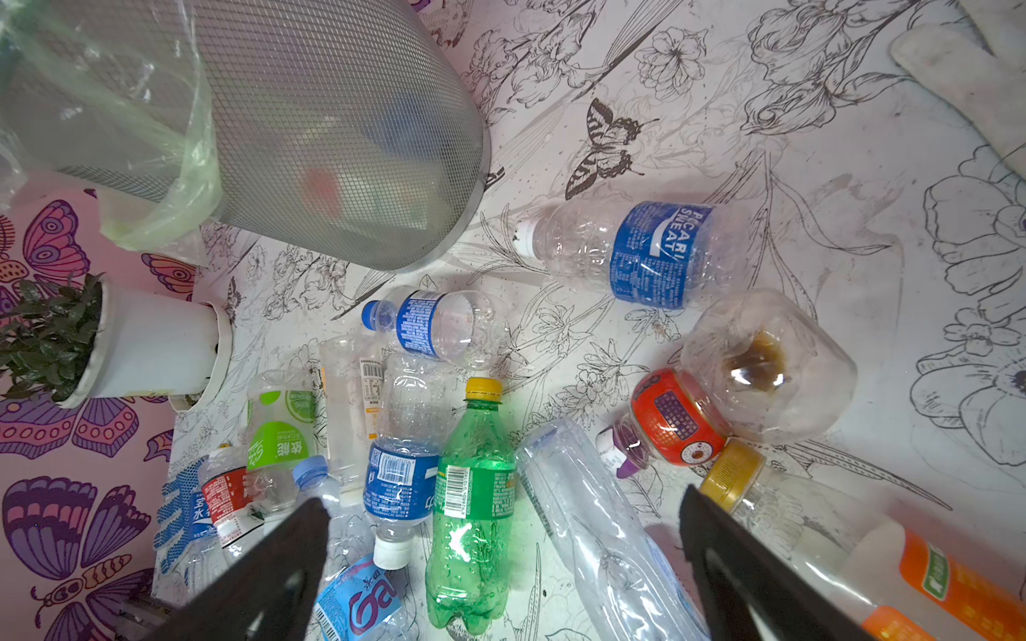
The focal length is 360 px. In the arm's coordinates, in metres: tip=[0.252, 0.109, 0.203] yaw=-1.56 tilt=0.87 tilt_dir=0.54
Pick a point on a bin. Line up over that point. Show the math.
Bin: at (333, 138)
Spot straight below the gripper: (636, 459)
Offset right in the image ≈ -0.148 m
Offset up in the image ≈ 0.189 m
Image right, in the arm's axes = (cos(yaw), sin(yaw)) = (cos(-1.56), sin(-1.56)) = (0.011, -1.000)
Image up, in the arm's axes = (-sin(yaw), cos(yaw)) = (1.000, 0.011)
Move = offset right × image right + offset up × image up = -0.148 × (0.011, -1.000) + 0.189 × (1.000, 0.011) = (0.187, 0.150) m
Target = tip + move = (0.252, 0.109) + (0.187, 0.150) = (0.439, 0.259) m
Distance to move = √(0.187² + 0.150²) = 0.240 m
Lined up to begin with (within 0.02 m)? 0.240 ≥ 0.02, so no
